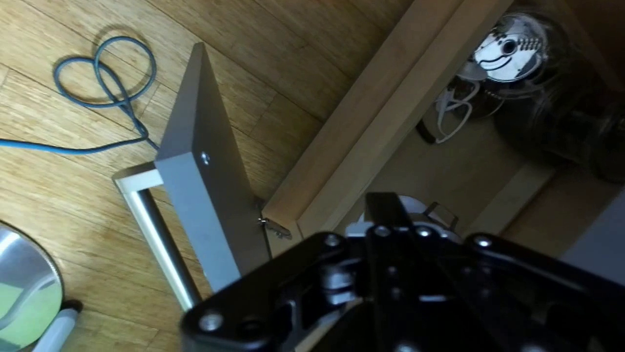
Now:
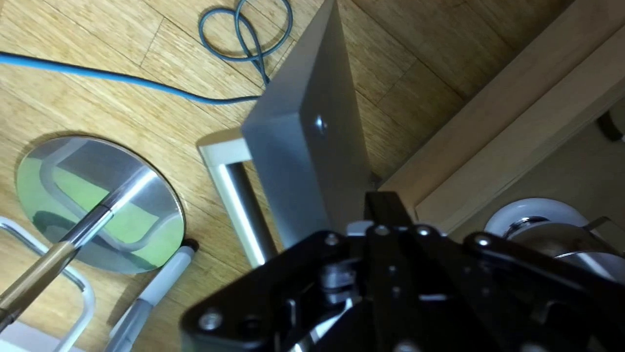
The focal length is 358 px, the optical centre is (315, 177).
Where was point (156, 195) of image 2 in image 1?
[22, 259]
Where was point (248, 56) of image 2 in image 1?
[114, 102]
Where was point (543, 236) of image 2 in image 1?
hidden
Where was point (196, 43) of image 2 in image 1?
[53, 93]
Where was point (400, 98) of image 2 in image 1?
[269, 126]
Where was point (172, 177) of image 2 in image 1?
[40, 236]
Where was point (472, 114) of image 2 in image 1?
[328, 134]
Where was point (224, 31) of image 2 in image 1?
[84, 79]
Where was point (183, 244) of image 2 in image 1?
[63, 307]
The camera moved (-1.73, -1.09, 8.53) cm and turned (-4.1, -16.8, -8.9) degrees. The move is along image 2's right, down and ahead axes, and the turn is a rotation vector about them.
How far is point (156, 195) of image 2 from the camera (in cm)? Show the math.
In image 1: (22, 259)
Lens distortion: small
Corrected for the turn = (22, 259) rotated by (4.1, 16.8, 8.9) degrees = (163, 190)
Disparity in x = 163 − 156 = 7 px, too small to triangulate
Depth by eye ≈ 101.9 cm
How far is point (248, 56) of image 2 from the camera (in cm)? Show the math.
In image 1: (114, 102)
Lens distortion: small
Corrected for the turn = (114, 102) rotated by (4.1, 16.8, 8.9) degrees = (247, 64)
Disparity in y = 64 − 56 = 8 px, too small to triangulate
Depth by eye ≈ 81.2 cm
